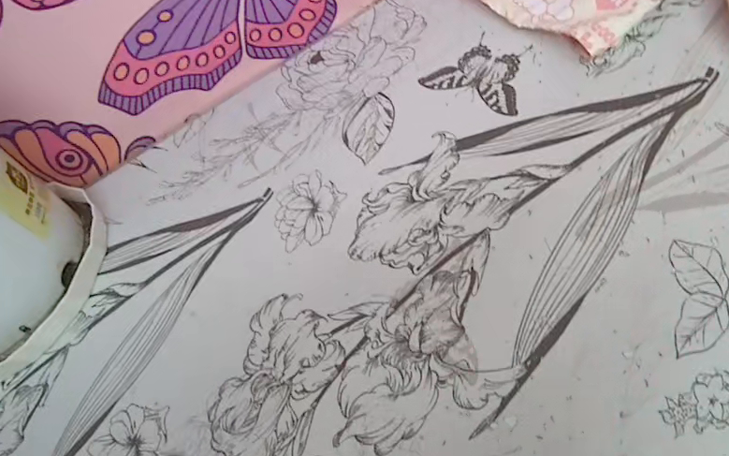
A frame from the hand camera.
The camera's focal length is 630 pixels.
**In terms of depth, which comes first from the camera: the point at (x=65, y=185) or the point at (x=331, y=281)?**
The point at (x=331, y=281).

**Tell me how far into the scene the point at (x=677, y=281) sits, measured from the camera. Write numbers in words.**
Thirteen inches.

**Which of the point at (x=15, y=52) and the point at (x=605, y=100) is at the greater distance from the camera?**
The point at (x=15, y=52).

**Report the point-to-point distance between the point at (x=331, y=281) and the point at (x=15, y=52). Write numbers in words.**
Thirteen inches.

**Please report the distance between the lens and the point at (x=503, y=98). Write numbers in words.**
Eighteen inches.

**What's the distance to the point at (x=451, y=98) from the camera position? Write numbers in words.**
Nineteen inches.

